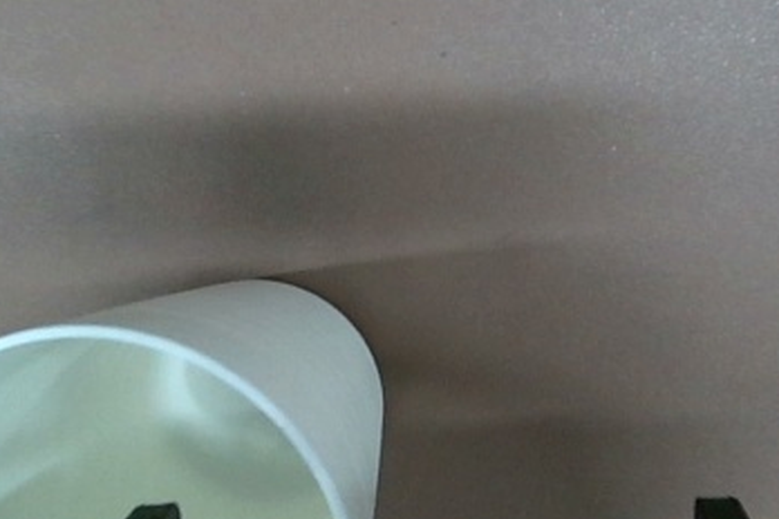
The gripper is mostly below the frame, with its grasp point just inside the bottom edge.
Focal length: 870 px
Question: For alignment with the white cup, would you move the gripper left or right?
A: left
B: right
Answer: A

Question: Say whether I should move up or down, in my camera's view, to point at the white cup.
A: up
B: down
Answer: A

Question: Distance the end effector must still advance to draw level with the white cup?
A: 0.056 m
B: 0.017 m
C: 0.031 m
D: 0.102 m
Answer: B

